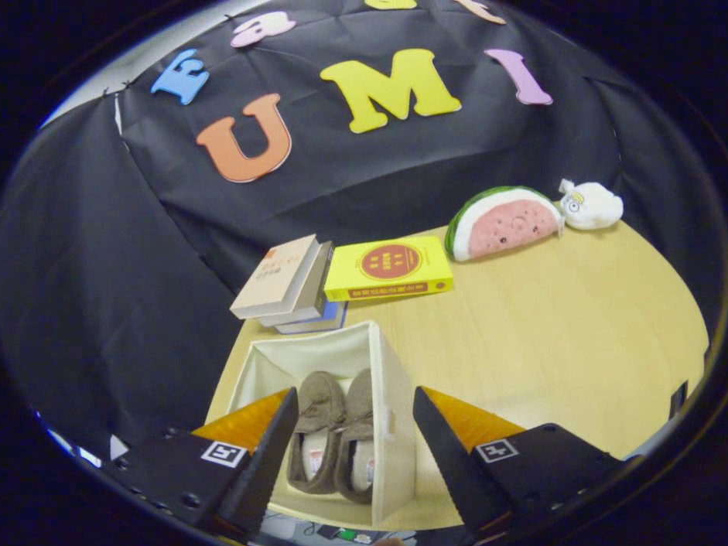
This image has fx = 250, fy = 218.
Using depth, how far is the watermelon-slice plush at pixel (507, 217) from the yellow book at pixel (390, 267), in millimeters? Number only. 295
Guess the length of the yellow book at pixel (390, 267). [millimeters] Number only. 271
